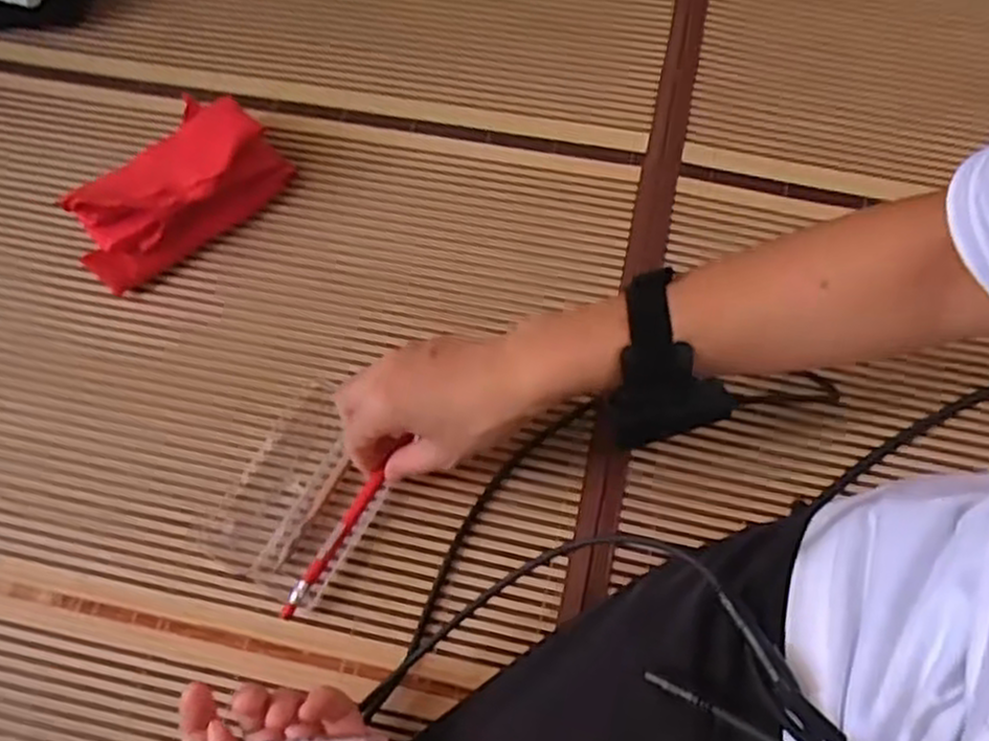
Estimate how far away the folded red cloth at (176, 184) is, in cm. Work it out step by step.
Endpoints: (82, 265), (261, 126)
Real size ~ 16.3 cm
Size in pixels = sqrt((261 - 82)**2 + (265 - 126)**2) = 227 px
Focal length ~ 830 px
Distance from the camera = focal length * real size / size in pixels = 830 * 16.3 / 227 = 59.6 cm
